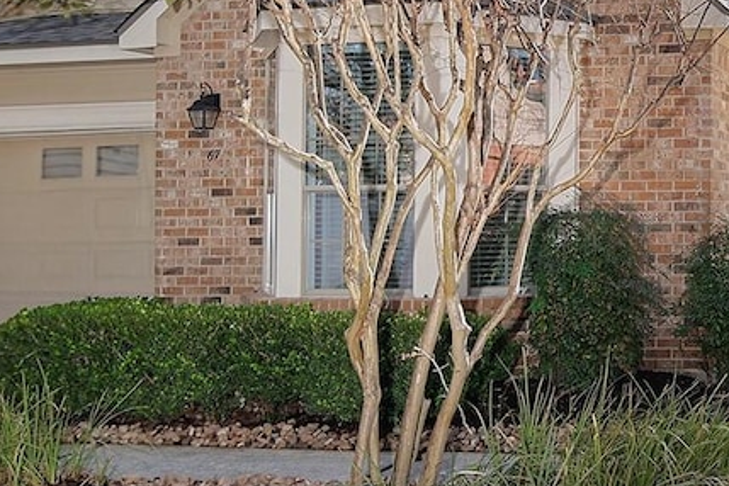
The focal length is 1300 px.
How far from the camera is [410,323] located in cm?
805

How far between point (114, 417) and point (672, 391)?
376 centimetres

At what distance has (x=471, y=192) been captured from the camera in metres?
4.81

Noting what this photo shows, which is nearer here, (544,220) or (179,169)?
(544,220)

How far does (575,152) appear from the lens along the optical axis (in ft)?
28.3

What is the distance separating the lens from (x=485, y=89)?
4.78 meters

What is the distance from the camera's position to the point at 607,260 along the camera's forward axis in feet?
26.2

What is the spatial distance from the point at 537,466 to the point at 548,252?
3.52 m

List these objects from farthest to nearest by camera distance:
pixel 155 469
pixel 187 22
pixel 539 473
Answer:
1. pixel 187 22
2. pixel 155 469
3. pixel 539 473

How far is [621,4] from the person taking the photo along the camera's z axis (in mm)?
8865

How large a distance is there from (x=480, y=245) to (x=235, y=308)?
1823 millimetres

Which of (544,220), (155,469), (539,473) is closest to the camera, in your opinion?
(539,473)

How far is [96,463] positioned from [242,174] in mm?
3387

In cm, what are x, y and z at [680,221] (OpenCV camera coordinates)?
(221, -15, 894)

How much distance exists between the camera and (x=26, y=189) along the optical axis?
11.8 metres

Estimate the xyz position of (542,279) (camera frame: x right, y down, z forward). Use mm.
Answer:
(1122, 230, 8110)

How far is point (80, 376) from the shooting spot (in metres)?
8.55

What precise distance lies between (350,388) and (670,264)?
2.49m

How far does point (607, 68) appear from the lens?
8.77 m

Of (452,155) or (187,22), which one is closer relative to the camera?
(452,155)

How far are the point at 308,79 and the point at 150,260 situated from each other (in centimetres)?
632

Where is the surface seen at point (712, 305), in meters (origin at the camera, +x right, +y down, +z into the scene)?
(2.23, 0.40, 8.18)

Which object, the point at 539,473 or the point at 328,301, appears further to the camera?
the point at 328,301
